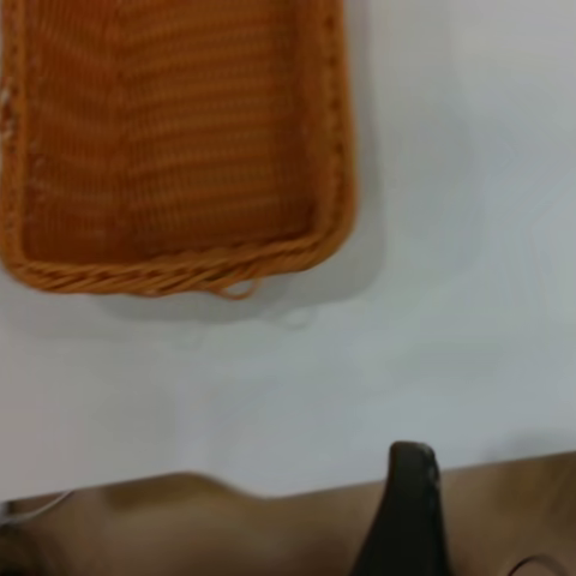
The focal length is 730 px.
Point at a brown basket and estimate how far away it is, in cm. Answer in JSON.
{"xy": [177, 131], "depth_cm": 48.7}
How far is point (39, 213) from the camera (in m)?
0.418
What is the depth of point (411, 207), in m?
0.456
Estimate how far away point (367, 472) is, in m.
0.430
